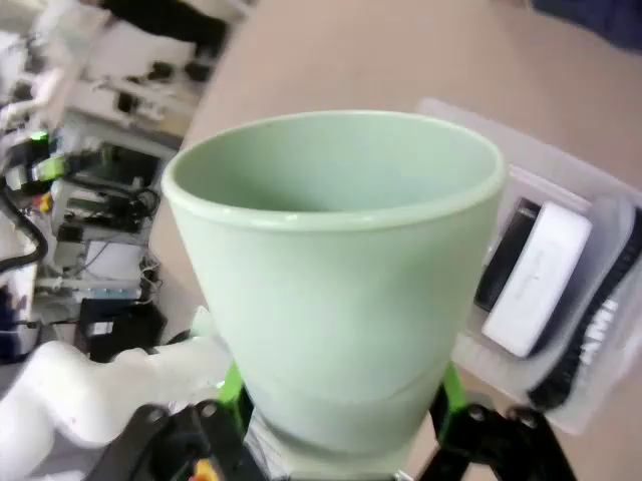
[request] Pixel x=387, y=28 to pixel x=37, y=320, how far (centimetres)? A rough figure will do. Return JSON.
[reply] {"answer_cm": 259}
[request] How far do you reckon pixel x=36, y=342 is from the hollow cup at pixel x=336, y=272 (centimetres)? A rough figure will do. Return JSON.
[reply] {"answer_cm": 295}
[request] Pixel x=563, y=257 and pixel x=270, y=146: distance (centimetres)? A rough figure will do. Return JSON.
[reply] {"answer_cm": 26}
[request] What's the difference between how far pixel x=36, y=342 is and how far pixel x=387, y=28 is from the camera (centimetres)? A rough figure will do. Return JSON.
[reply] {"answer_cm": 158}
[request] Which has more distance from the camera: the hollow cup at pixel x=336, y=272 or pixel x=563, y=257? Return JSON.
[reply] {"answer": "pixel x=563, y=257"}
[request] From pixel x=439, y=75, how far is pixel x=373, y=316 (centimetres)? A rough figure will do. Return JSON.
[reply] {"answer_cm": 42}
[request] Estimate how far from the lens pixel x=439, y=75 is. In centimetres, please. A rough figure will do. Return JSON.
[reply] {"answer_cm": 40}
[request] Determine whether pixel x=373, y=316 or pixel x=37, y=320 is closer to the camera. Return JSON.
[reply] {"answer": "pixel x=373, y=316"}
